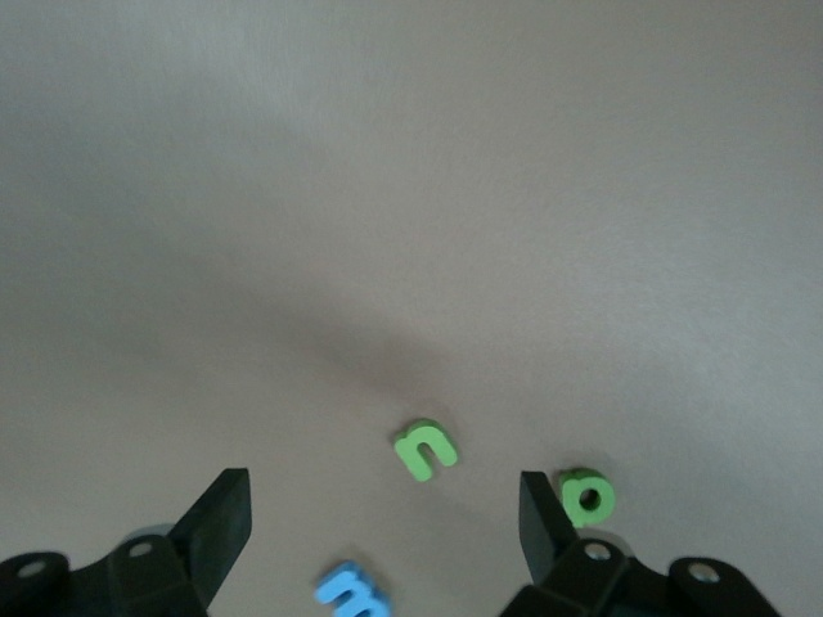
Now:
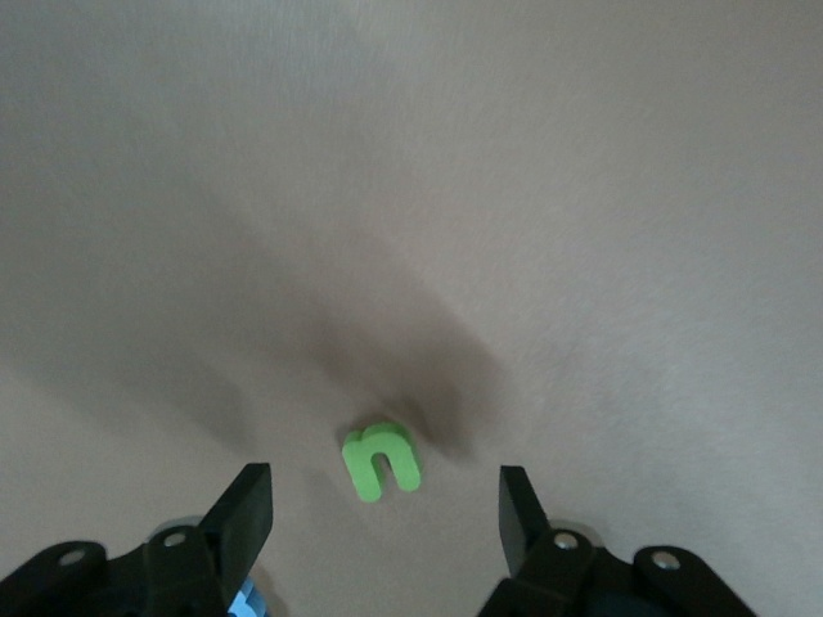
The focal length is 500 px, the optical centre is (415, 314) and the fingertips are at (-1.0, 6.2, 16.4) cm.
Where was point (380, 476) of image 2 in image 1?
[427, 460]
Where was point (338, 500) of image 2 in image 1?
[396, 481]
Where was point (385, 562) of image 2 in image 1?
[448, 525]
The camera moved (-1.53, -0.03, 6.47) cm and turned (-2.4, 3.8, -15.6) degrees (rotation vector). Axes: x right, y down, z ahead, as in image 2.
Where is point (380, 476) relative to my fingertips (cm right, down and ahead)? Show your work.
Match in image 1: (427, 460)
Lens distortion: small
Without the rotation = (427, 460) rotated by (2.4, -3.8, 15.6) degrees = (358, 432)
Parallax in y = 432 - 476 = -44 px
Pixels from centre = 432 - 314 = 118 px
Depth = (focal length * move down - pixels from centre * move ahead) / parallax = (500 * (-0.03) - 118 * 6.47) / (-44) = (-15 - 763.46) / (-44) = -778.46 / (-44) = 17.7 cm
Right of the camera = (x - centre x) * depth / focal length = (380 - 415) * 17.7 / 500 = -1.2 cm
Down from the camera = (y - centre y) * depth / focal length = (476 - 314) * 17.7 / 500 = 5.7 cm
From the fingertips = (right, down, depth) - fingertips = (-1.2, 5.7, 17.7) - (-1.0, 6.2, 16.4) = (-0.2, -0.5, 1.3) cm
Would closing now pinch that exact spot? maybe
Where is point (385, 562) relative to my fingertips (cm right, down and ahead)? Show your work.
Match in image 1: (448, 525)
Lens distortion: small
Without the rotation = (448, 525) rotated by (2.4, -3.8, 15.6) degrees = (361, 498)
Parallax in y = 498 - 562 = -64 px
Pixels from centre = 498 - 314 = 184 px
Depth = (focal length * move down - pixels from centre * move ahead) / parallax = (500 * (-0.03) - 184 * 6.47) / (-64) = (-15 - 1190.48) / (-64) = -1205.48 / (-64) = 18.8 cm
Right of the camera = (x - centre x) * depth / focal length = (385 - 415) * 18.8 / 500 = -1.1 cm
Down from the camera = (y - centre y) * depth / focal length = (562 - 314) * 18.8 / 500 = 9.3 cm
From the fingertips = (right, down, depth) - fingertips = (-1.1, 9.3, 18.8) - (-1.0, 6.2, 16.4) = (-0.1, 3.1, 2.4) cm
Would closing now pinch that exact spot? no
